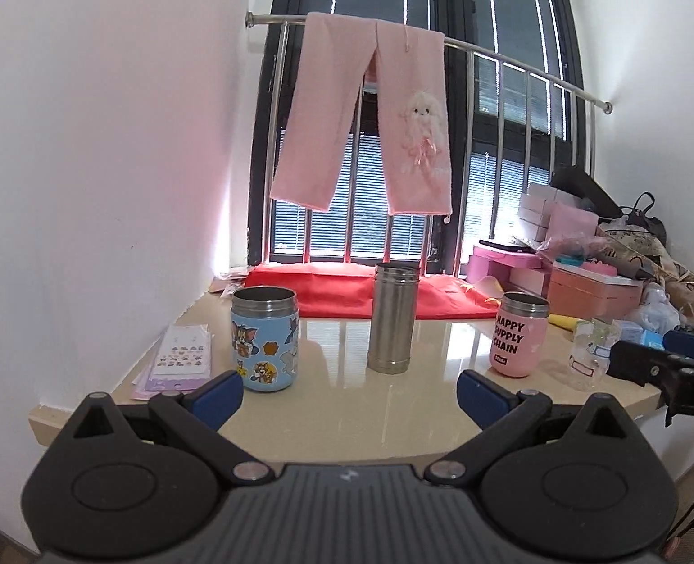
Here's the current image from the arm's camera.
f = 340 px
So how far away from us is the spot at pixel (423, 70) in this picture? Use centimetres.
It's roughly 91.6 centimetres from the lens.
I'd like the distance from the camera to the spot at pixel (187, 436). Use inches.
It's 2.7 inches away.
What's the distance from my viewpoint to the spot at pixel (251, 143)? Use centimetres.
Around 104.4 centimetres.
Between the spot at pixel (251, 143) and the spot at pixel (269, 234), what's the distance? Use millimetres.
Looks like 324 millimetres.
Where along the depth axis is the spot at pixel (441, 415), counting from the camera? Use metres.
0.363 metres from the camera.
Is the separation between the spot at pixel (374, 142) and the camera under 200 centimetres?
Yep
